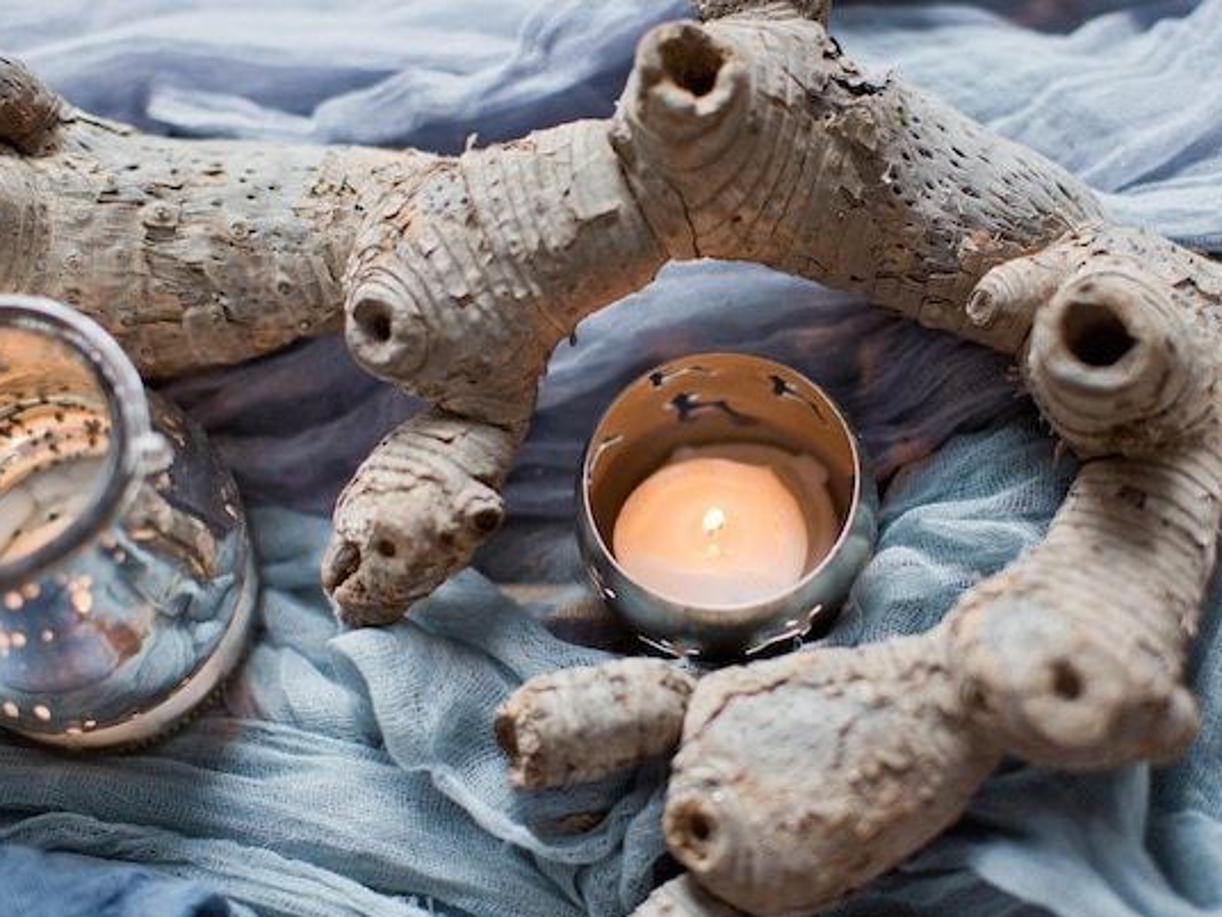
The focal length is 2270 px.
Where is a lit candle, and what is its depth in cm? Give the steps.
Position in the image: (726, 523)
Endpoints: (614, 548), (831, 505)
Apparent span = √((831 − 614)² + (548 − 505)²) = 221 px
Physical span ≈ 3.9 cm
Distance = focal length × physical span / apparent span = 2270 × 3.9 / 221 = 40.1 cm
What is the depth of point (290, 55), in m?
0.429
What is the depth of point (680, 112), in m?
0.340
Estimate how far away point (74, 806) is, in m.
0.379
